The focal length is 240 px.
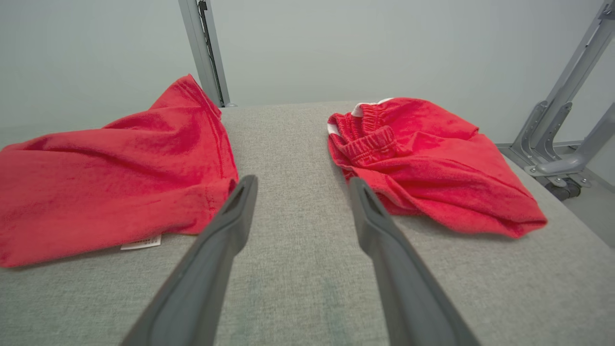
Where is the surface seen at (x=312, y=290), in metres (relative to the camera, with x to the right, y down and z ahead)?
(0.004, 0.075, 0.148)

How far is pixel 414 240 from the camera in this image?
0.18 m

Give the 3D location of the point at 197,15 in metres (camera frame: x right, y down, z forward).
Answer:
(-0.249, -0.354, 0.526)

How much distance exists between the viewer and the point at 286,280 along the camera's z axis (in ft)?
0.50

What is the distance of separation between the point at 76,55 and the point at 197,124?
0.58 m

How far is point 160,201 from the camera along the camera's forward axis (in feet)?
0.56

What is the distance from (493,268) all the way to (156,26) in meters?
0.71

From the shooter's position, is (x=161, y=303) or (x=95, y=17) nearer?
(x=161, y=303)

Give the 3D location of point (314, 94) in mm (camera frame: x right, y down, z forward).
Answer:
(24, -215, 658)

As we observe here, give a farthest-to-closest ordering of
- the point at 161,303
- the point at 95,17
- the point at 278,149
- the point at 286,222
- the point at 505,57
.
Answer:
the point at 505,57 > the point at 95,17 > the point at 278,149 > the point at 286,222 > the point at 161,303

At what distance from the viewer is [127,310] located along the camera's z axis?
0.14m

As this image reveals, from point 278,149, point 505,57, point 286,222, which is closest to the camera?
point 286,222

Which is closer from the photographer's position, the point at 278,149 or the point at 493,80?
the point at 278,149

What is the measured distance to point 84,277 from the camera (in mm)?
149

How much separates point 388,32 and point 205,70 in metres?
0.47

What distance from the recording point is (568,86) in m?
0.63

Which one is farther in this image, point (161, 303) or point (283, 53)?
point (283, 53)

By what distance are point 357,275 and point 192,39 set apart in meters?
0.63

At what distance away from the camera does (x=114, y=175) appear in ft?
0.64

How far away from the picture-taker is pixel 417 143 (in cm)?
22.0

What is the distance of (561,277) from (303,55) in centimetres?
60.1

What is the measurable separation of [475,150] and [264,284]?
206 mm

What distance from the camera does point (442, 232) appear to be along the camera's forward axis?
7.20 inches
